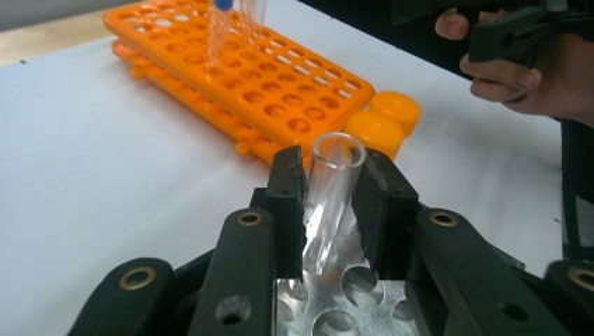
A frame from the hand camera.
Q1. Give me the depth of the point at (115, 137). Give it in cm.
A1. I'd estimate 24.9 cm.

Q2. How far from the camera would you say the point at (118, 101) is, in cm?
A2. 27.9 cm.

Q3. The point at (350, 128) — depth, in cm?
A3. That's 9.7 cm.

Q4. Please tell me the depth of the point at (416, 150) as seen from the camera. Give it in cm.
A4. 31.2 cm.

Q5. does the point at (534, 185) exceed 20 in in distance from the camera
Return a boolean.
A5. false

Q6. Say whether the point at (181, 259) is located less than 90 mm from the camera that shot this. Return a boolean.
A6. false

